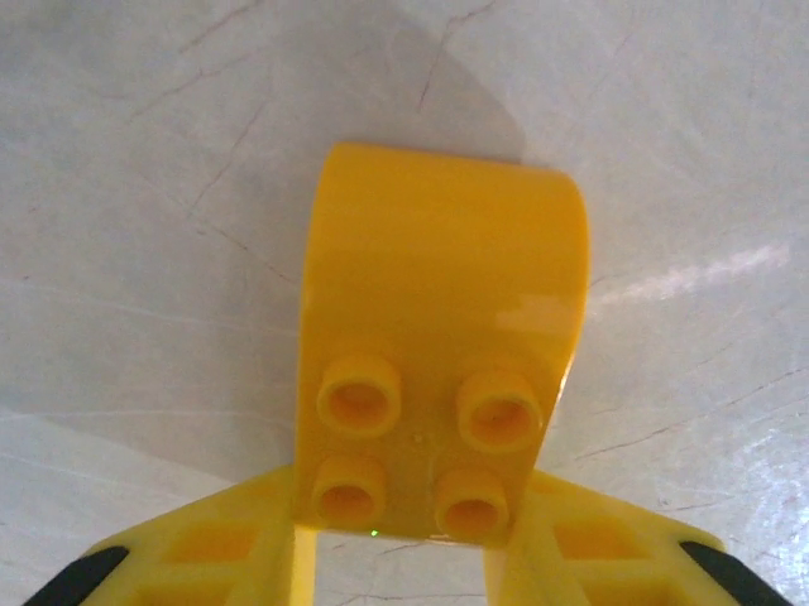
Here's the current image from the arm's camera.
Edge to edge, how wide is the yellow lego near (443, 308)? Use m. 0.031 m
The yellow lego near (443, 308): how long? Use m. 0.053 m
